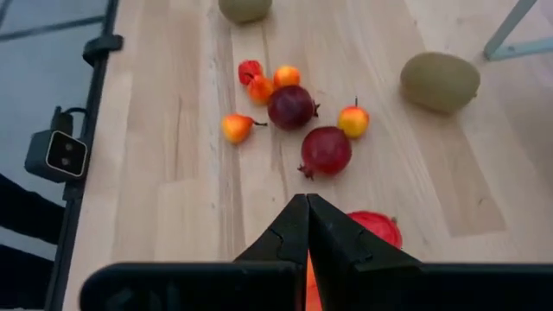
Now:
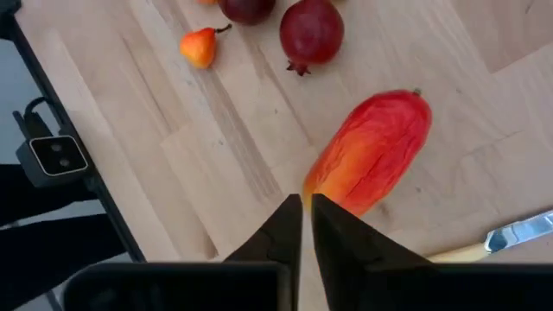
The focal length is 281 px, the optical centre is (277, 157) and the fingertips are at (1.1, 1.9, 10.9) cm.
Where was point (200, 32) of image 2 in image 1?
[242, 117]
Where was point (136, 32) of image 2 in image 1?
[192, 97]
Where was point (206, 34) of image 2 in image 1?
[247, 120]
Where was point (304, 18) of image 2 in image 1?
[325, 138]
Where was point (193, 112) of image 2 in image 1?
[203, 172]
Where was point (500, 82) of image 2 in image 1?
[456, 244]
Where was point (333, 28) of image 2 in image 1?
[344, 154]
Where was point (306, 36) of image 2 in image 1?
[322, 151]
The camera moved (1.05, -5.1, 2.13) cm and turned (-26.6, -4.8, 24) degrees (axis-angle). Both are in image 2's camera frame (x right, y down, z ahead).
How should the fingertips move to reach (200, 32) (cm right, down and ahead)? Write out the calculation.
In image 1: (242, 117)
Lens distortion: small
With the camera's turn undone = (242, 117) rotated by (26.6, 4.8, -24) degrees = (215, -14)
Parallax in y = -14 - 32 = -46 px
Pixels from centre = -14 - 157 = -171 px
Depth = (focal length · move down - pixels from centre · move ahead) / parallax = (281 · (-5.1) - (-171) · 2.13) / (-46) = (-1433.1 - (-364.23)) / (-46) = -1068.87 / (-46) = 23.2 cm
Right of the camera = (x - centre x) · depth / focal length = (200 - 277) · 23.2 / 281 = -6.4 cm
Down from the camera = (y - centre y) · depth / focal length = (32 - 157) · 23.2 / 281 = -10.3 cm
From the fingertips = (right, down, depth) - fingertips = (-6.4, -10.3, 23.2) - (1.1, 1.9, 10.9) = (-7.5, -12.2, 12.3) cm
Would the fingertips close on that exact spot? no
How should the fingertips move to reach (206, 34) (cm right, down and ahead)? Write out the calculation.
In image 1: (247, 120)
Lens distortion: small
With the camera's turn undone = (247, 120) rotated by (26.6, 4.8, -24) degrees = (222, -13)
Parallax in y = -13 - 34 = -47 px
Pixels from centre = -13 - 157 = -170 px
Depth = (focal length · move down - pixels from centre · move ahead) / parallax = (281 · (-5.1) - (-170) · 2.13) / (-47) = (-1433.1 - (-362.1)) / (-47) = -1071 / (-47) = 22.8 cm
Right of the camera = (x - centre x) · depth / focal length = (206 - 277) · 22.8 / 281 = -5.8 cm
Down from the camera = (y - centre y) · depth / focal length = (34 - 157) · 22.8 / 281 = -10.0 cm
From the fingertips = (right, down, depth) - fingertips = (-5.8, -10.0, 22.8) - (1.1, 1.9, 10.9) = (-6.9, -11.9, 11.9) cm
Would the fingertips close on that exact spot? no
